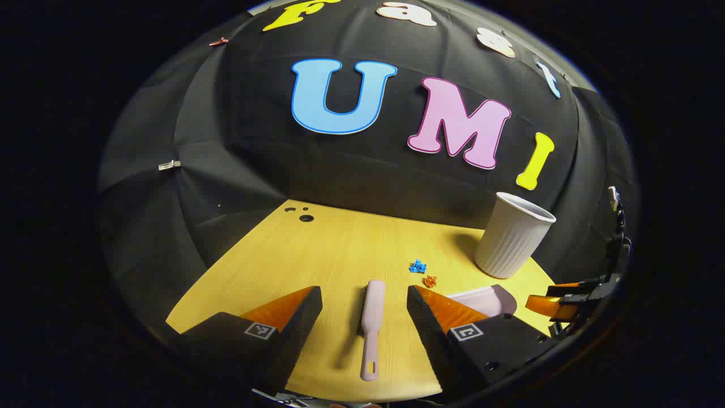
The surface at (254, 318) sits 8cm from the camera.
Measured point to point, the surface at (273, 107) and the surface at (231, 204) are 54cm apart.
From the lens, the surface at (426, 153) is about 53cm away.
Measured from the camera, the surface at (231, 204) is 70cm away.
From the lens, the surface at (273, 107) is about 48cm away.
The camera's distance to the surface at (274, 85) comes out to 43cm.
distance from the surface at (274, 85) to the surface at (254, 318) is roughly 69cm
